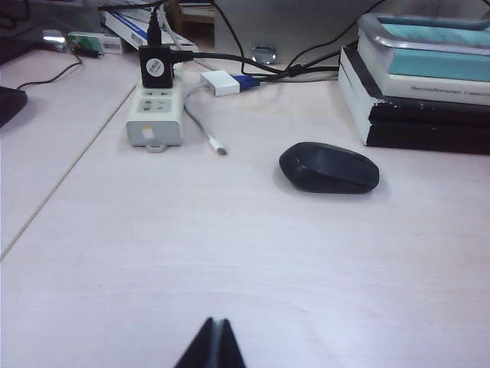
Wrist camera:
1. Of the stacked books seen at (417,116) and the black mouse seen at (329,167), which lies nearer to the camera?
the black mouse
2. Does the black mouse seen at (329,167) surpass 0.8 inches in width? Return a boolean.
true
3. What is the length of the black mouse seen at (329,167) at its widest or tallest, whichever is longer? No need to be exact. Say it as you would aloud.
four inches
